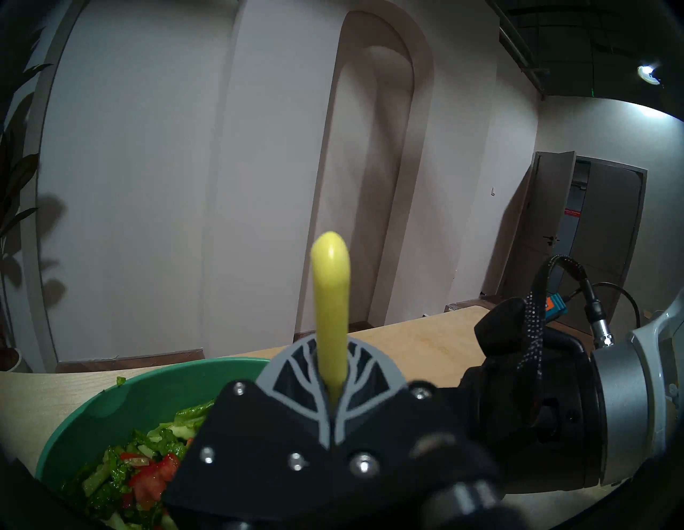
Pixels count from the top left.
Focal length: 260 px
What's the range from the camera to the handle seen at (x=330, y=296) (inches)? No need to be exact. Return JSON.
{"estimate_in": 3}
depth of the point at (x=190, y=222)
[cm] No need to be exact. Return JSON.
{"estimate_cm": 123}
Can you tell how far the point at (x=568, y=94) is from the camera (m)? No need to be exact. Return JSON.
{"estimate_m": 2.79}
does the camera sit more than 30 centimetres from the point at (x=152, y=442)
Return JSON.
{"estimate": false}
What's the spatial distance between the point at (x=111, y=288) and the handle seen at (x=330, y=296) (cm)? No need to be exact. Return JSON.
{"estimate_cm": 150}
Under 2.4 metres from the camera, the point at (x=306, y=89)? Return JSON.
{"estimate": true}
